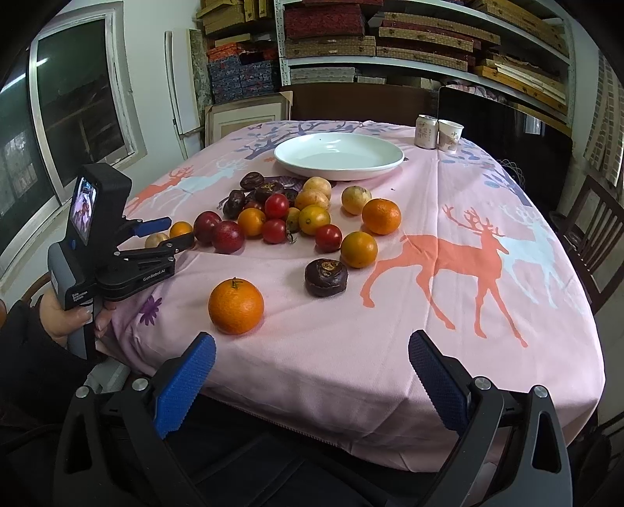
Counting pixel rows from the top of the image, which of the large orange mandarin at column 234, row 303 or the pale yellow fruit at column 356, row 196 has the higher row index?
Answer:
the large orange mandarin
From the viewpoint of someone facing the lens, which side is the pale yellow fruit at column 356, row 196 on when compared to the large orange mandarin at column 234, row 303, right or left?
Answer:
left
